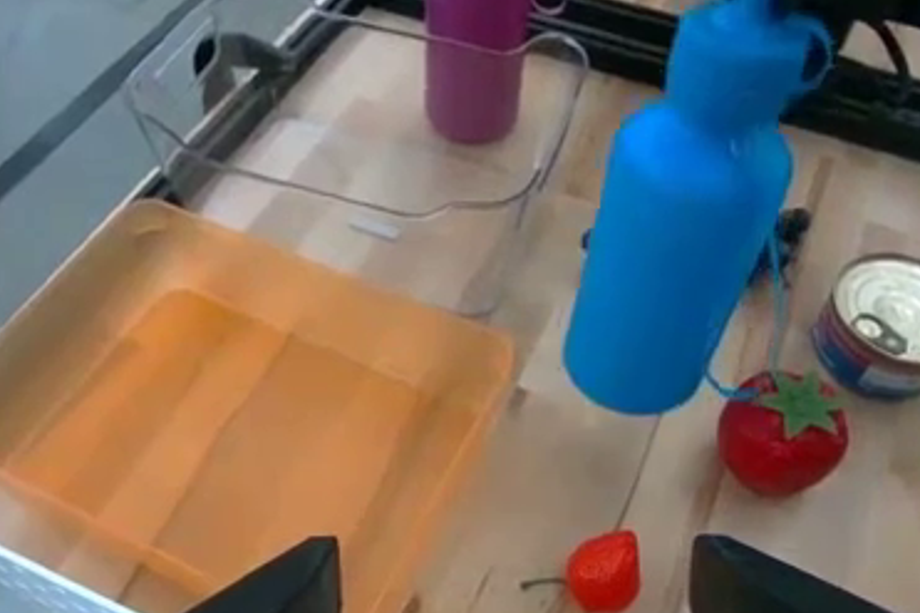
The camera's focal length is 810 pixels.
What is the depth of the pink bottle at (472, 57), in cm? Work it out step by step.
Physical size ≈ 6.7 cm
Endpoints: (427, 57), (524, 57)
Apparent size = 524 − 427 = 97 px
Distance from the camera = focal length × physical size / apparent size = 810 × 6.7 / 97 = 55.9 cm
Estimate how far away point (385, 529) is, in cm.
44.1
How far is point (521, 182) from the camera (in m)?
0.590
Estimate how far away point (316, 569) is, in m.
0.092
